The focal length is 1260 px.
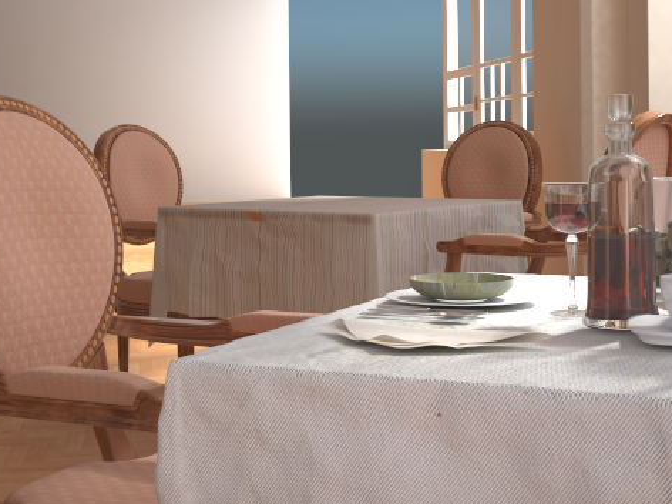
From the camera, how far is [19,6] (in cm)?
1780

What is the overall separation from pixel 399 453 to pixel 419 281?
1.61 ft

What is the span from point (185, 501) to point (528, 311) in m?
0.46

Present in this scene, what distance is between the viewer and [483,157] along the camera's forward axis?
14.7 feet

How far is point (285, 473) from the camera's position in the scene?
1042 mm

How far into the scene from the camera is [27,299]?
5.28 ft

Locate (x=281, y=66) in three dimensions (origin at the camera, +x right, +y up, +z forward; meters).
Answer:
(-0.81, 2.73, 18.42)

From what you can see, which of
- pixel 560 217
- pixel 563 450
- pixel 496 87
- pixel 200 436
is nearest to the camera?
pixel 563 450

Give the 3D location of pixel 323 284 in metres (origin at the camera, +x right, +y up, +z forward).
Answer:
(-0.03, -0.08, 3.34)

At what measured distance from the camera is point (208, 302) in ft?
11.7

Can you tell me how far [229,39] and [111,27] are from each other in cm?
172

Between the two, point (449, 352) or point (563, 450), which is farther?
point (449, 352)

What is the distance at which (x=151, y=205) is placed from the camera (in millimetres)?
4291

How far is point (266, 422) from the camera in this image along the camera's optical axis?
3.43ft

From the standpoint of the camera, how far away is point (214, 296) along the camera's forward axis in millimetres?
3571

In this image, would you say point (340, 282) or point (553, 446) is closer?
point (553, 446)

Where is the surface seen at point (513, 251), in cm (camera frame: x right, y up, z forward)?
(44, 0, 316)

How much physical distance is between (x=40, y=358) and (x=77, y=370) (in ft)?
1.07

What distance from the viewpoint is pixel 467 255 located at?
3588 millimetres

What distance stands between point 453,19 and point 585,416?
7365 mm

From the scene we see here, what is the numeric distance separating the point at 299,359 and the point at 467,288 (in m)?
0.35

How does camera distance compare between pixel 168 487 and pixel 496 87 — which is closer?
pixel 168 487

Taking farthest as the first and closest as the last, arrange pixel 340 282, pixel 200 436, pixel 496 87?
pixel 496 87 → pixel 340 282 → pixel 200 436
